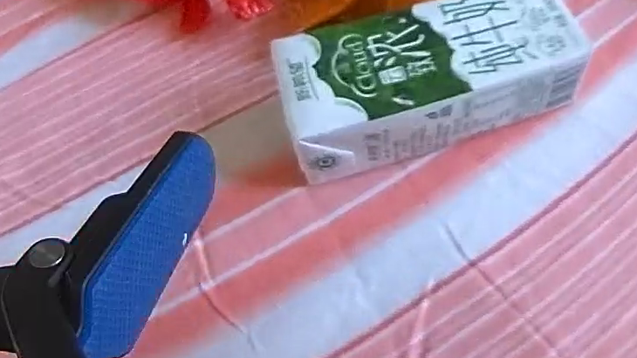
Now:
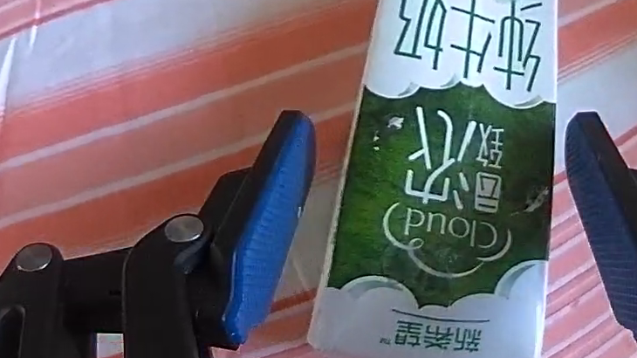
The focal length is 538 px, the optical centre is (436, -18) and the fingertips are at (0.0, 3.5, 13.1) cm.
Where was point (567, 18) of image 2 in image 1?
[600, 41]
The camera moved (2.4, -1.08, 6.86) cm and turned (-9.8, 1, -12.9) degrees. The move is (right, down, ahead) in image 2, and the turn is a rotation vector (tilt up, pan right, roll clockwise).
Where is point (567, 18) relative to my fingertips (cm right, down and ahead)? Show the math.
Same point in image 1: (600, 41)
Lens distortion: too large to triangulate
Estimated depth ~ 18.4 cm
Right of the camera = (x - centre x) * depth / focal length = (567 - 436) * 18.4 / 538 = 4.5 cm
Down from the camera = (y - centre y) * depth / focal length = (18 - (-18)) * 18.4 / 538 = 1.2 cm
Offset = (right, down, depth) - fingertips = (4.5, 1.2, 18.4) - (0.0, 3.5, 13.1) = (4.5, -2.3, 5.3) cm
Between the fingers? no
